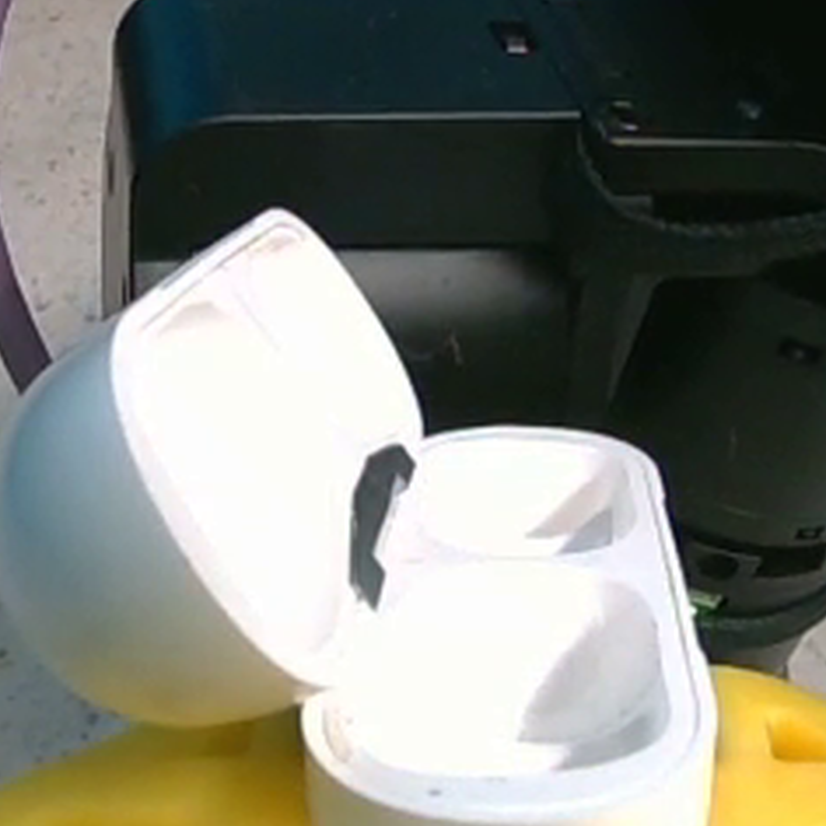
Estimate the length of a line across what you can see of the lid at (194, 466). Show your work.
True span: about 2.0 cm
Edges: (98, 338), (338, 657)
Apparent span = sqrt((338 - 98)^2 + (657 - 338)^2) = 399 px
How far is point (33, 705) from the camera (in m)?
0.337
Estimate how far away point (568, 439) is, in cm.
10.9
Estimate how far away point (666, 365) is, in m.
0.187
